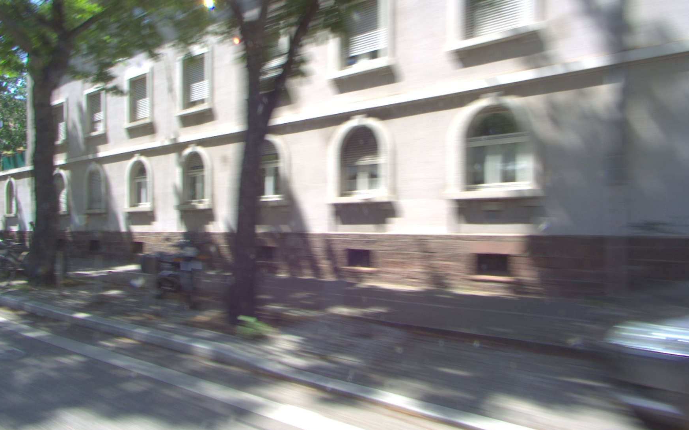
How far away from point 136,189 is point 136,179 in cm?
36

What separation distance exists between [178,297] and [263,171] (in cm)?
354

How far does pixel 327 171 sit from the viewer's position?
32.3 feet

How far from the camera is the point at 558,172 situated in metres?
7.27

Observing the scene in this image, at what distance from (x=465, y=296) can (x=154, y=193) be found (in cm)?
1109

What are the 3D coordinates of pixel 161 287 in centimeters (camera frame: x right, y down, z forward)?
(-357, 136, 740)

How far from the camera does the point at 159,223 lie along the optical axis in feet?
43.6

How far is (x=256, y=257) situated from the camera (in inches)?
216

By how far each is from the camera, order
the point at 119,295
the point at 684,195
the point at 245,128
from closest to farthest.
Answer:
the point at 245,128 → the point at 684,195 → the point at 119,295

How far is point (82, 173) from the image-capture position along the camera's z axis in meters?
16.1

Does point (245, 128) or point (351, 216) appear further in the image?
point (351, 216)

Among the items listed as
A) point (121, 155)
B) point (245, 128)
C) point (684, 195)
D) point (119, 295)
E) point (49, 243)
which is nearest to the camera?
point (245, 128)

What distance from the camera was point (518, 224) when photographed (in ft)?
24.9

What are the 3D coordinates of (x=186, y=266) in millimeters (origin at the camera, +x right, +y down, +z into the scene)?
(-2921, 915, 7025)

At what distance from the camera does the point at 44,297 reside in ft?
23.8

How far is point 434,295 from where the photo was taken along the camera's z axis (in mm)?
7586

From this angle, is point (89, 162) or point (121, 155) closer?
point (121, 155)

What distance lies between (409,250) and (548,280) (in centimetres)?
274

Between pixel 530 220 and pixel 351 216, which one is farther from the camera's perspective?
pixel 351 216

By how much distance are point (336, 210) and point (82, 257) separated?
12.0 m

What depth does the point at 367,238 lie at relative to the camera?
9.12 metres

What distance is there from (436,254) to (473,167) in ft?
6.32

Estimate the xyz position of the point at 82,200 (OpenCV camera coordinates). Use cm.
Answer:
(-1104, -60, 1601)
